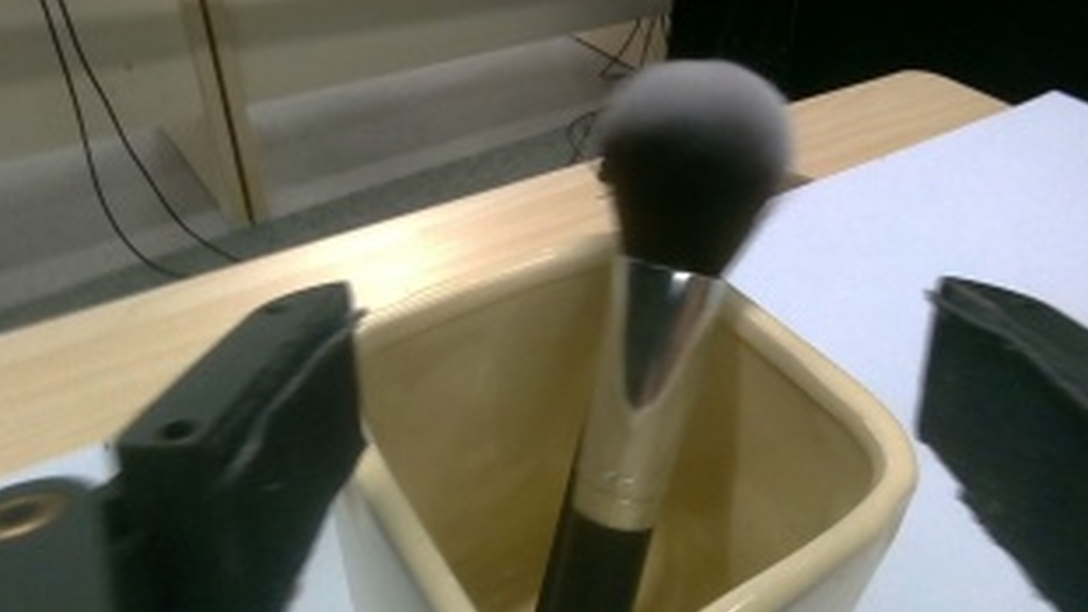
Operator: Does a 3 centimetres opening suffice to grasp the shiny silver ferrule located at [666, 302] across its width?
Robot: Yes.
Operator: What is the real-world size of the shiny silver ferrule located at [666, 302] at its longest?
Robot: Measured end to end, the shiny silver ferrule located at [666, 302] is approximately 4.9 centimetres.
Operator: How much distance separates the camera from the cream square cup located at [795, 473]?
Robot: In camera coordinates, the cream square cup located at [795, 473] has a depth of 14.6 centimetres.
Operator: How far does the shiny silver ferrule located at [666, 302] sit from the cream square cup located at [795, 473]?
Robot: From the cream square cup located at [795, 473] to the shiny silver ferrule located at [666, 302] it is 4.3 centimetres.
